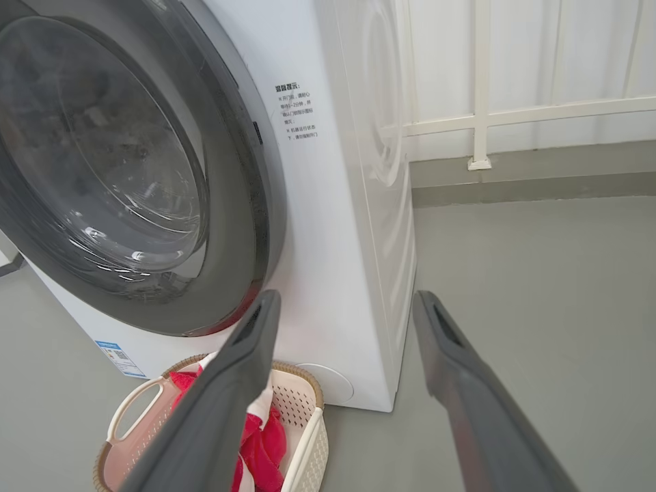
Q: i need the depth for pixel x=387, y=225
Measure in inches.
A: 20.0 in.
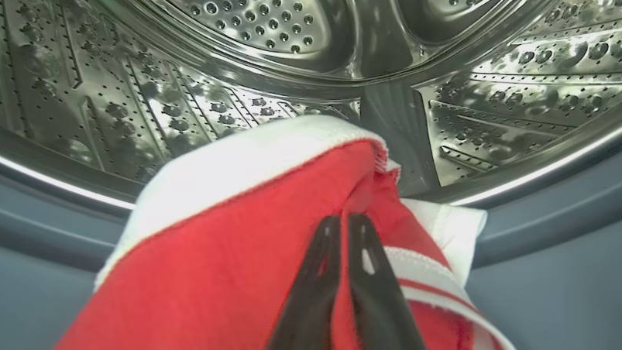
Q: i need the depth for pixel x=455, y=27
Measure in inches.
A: 13.4 in.
